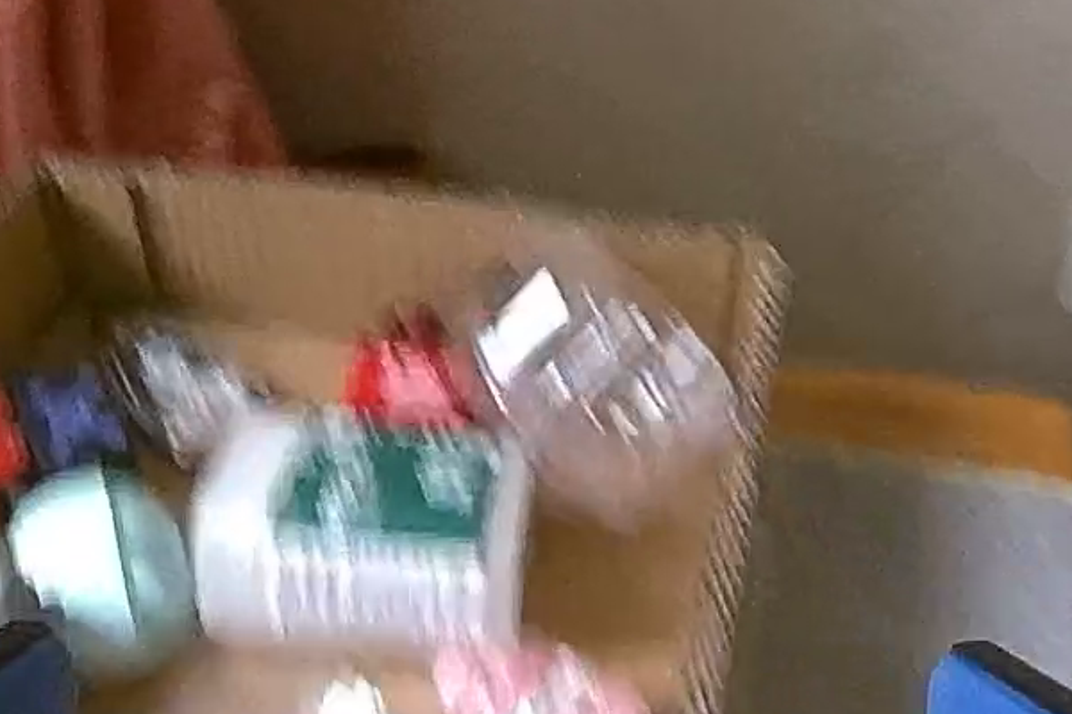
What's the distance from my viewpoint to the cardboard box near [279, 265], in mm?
444 millimeters
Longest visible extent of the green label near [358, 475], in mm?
53 millimeters
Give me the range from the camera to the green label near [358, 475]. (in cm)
34.3 centimeters
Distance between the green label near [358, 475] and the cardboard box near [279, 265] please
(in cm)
12.4 centimeters
